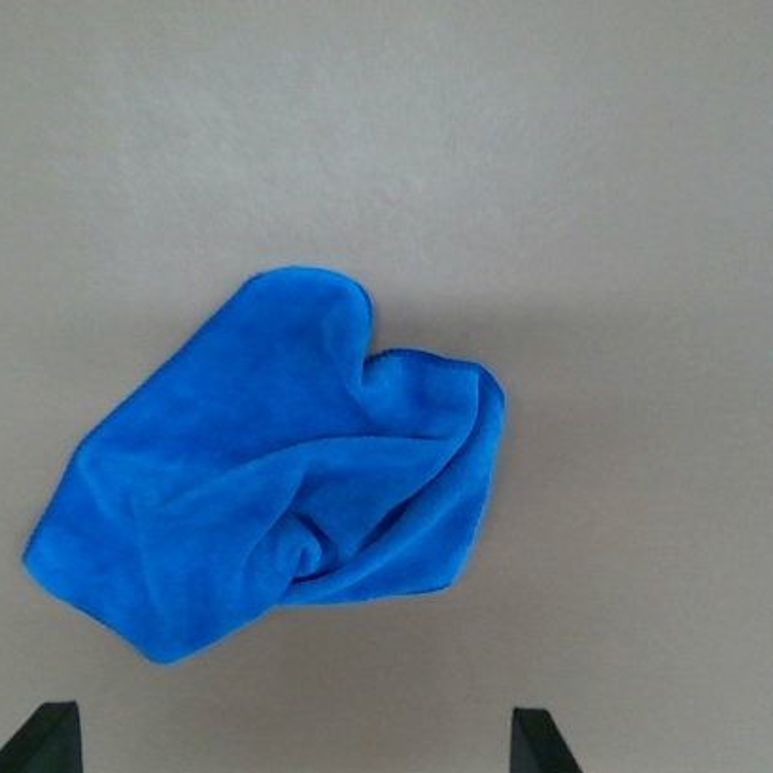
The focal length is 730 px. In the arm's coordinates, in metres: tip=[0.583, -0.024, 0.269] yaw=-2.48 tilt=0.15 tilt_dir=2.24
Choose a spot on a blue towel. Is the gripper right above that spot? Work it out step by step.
Blue towel: at (284, 467)
Spot straight below the gripper: (325, 443)
Offset right in the picture ≈ -0.024 m
Offset up in the picture ≈ -0.013 m
Picture right, in the arm's axes = (cos(yaw), sin(yaw)) = (cos(-2.48), sin(-2.48)) = (-0.789, -0.614)
Picture up, in the arm's axes = (-sin(yaw), cos(yaw)) = (0.614, -0.789)
Move = offset right · picture right + offset up · picture up = -0.024 · (-0.789, -0.614) + (-0.013) · (0.614, -0.789) = (0.011, 0.025) m
Target = tip + move = (0.583, -0.024) + (0.011, 0.025) = (0.594, 0.001) m
Distance to move = √(0.011² + 0.025²) = 0.027 m
Lined up (within 0.02 m)? 0.027 ≥ 0.02, so no
